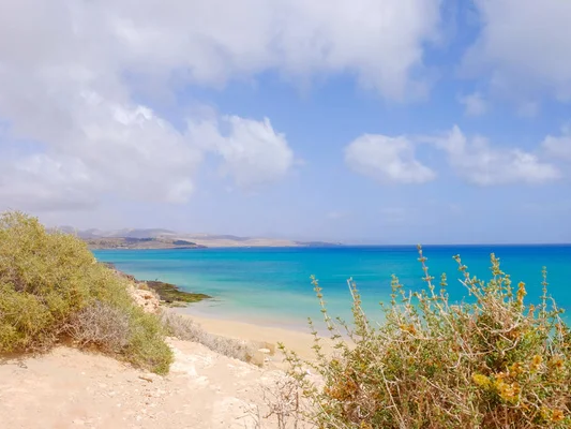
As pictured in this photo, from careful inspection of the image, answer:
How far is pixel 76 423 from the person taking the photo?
5.97 metres

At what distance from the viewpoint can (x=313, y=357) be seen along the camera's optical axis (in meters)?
13.4

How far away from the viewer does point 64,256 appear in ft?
26.9

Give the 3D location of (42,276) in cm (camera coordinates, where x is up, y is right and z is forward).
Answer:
(-104, -409, 744)

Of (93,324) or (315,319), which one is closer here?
(93,324)

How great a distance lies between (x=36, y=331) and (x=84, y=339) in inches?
34.8

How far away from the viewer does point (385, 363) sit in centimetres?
285

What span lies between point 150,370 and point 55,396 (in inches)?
77.0

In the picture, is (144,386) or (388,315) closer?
(388,315)

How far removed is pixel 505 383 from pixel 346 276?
47225 mm

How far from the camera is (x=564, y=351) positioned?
105 inches

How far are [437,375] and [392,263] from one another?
7733 cm

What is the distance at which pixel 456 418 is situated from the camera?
7.64 ft

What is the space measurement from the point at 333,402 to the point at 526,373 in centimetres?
126

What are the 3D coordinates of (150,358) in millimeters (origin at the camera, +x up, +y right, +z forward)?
(-2701, -2528, 8332)

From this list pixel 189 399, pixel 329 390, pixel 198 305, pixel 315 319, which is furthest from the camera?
pixel 198 305

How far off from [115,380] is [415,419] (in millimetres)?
6169

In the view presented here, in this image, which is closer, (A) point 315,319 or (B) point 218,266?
(A) point 315,319

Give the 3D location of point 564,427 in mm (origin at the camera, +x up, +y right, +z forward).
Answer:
(-994, 1301, 2118)

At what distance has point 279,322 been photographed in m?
22.3

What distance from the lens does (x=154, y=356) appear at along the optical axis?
27.5 feet

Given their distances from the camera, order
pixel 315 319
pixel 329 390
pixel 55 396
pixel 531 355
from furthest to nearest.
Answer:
pixel 315 319
pixel 55 396
pixel 329 390
pixel 531 355

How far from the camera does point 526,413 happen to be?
2271 millimetres
